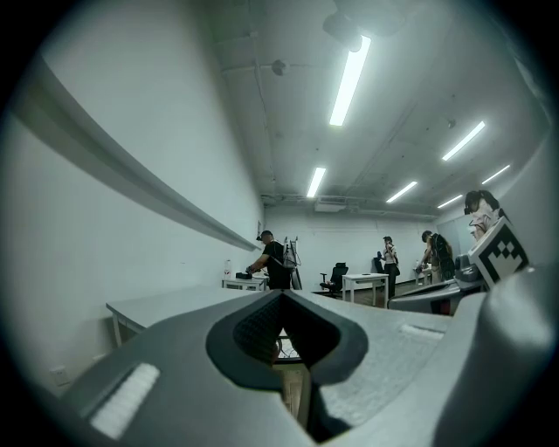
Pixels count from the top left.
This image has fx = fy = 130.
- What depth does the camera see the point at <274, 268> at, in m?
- 1.88 meters
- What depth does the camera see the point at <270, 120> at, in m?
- 1.88 meters
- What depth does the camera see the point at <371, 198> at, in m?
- 3.45 meters
